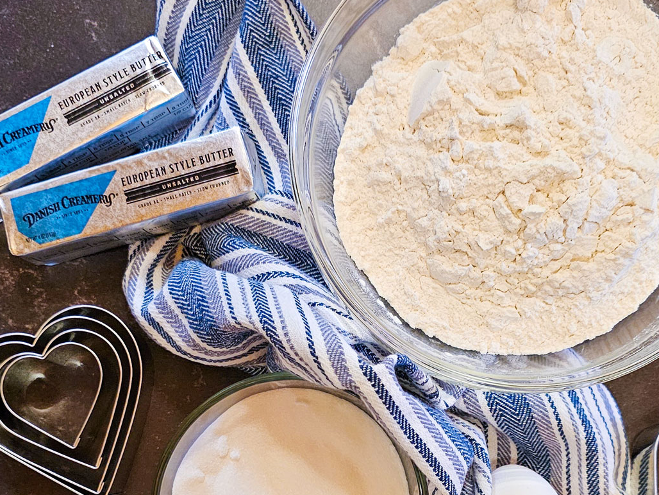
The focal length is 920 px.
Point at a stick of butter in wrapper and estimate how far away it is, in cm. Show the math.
Pixel: (131, 198)
Endpoints: (7, 232), (258, 165)
Span in pixels = sqrt((258 - 7)^2 + (232 - 165)^2) = 260 px
Actual span: about 11.8 cm
Depth = focal length * actual span / span in pixels = 920 * 11.8 / 260 = 41.8 cm
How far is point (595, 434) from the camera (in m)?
0.450
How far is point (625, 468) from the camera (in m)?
0.468
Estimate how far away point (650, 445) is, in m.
0.468
